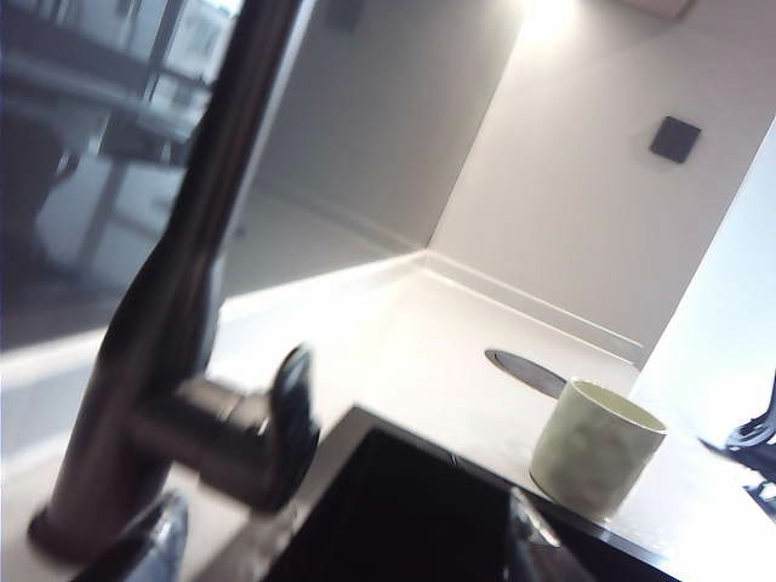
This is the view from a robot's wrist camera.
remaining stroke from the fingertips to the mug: 276 mm
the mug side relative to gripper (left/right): right
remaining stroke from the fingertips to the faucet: 92 mm
